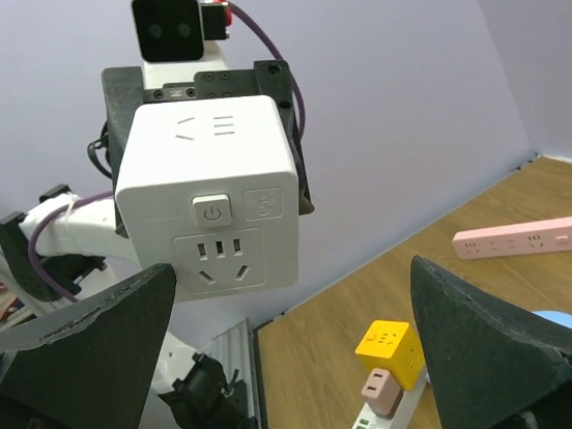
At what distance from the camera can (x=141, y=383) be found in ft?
0.402

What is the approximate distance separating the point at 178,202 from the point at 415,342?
0.453 meters

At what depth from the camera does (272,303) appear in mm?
921

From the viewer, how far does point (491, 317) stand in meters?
0.087

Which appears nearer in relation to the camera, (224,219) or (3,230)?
(224,219)

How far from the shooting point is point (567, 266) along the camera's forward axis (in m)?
0.558

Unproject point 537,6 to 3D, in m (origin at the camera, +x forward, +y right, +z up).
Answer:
(0.654, 0.417, 0.345)

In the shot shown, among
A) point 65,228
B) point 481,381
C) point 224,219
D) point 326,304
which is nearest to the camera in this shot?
point 481,381

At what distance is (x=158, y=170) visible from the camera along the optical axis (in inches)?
5.30

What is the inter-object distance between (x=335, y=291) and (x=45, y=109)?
2.066 feet

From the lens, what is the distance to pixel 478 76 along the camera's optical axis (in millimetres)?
821

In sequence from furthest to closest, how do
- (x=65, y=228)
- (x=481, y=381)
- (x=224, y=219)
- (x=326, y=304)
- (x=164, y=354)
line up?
(x=326, y=304)
(x=164, y=354)
(x=65, y=228)
(x=224, y=219)
(x=481, y=381)

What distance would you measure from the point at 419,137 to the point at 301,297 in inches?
17.09

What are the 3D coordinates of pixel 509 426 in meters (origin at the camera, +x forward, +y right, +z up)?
(0.074, 0.042, -0.040)

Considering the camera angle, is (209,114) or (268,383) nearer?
(209,114)

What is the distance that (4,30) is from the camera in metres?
0.683

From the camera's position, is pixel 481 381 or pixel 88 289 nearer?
pixel 481 381

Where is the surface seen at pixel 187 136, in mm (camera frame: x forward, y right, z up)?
(150, -36, 28)

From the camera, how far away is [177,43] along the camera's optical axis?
27.1cm

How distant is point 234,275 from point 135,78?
15.1 cm

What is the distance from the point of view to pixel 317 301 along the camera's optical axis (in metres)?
0.835

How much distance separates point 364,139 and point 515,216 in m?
0.321

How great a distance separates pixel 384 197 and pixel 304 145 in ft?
0.691
